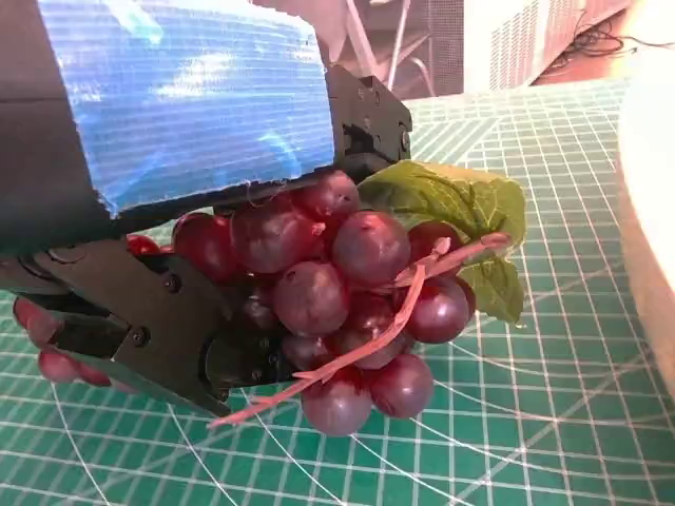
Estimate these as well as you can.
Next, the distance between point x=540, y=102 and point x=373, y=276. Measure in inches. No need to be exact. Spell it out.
nine inches

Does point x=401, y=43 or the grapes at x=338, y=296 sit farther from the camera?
point x=401, y=43

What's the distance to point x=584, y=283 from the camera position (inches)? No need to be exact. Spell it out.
six inches

